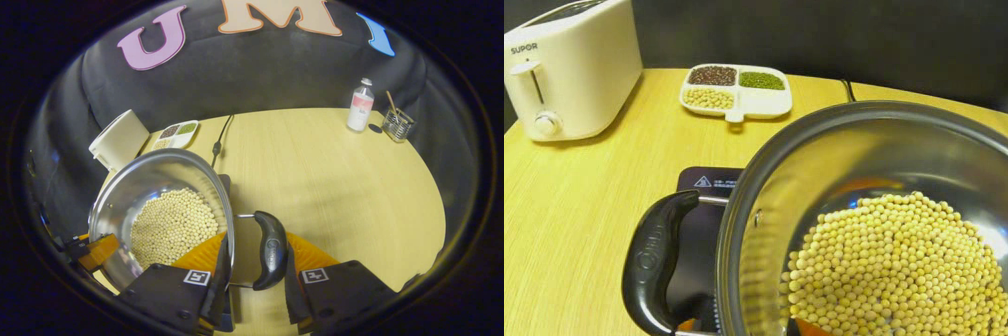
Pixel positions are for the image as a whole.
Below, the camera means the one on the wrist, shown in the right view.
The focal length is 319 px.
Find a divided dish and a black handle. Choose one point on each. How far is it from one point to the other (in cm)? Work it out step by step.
Divided dish: at (735, 90), depth ≈ 38.5 cm
Black handle: at (655, 264), depth ≈ 12.8 cm
Gap across the image ≈ 18.2 cm
Depth gap = 38.5 - 12.8 = 25.7 cm
Total distance = √(gap across the image² + depth gap²) = √(18.2² + 25.7²) = 31.5 cm
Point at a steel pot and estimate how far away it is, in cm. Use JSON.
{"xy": [899, 274], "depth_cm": 18.2}
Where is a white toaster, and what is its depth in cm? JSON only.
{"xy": [570, 69], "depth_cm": 24.5}
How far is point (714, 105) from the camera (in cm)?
36.2
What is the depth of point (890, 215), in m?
0.208
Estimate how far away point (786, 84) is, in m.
0.411
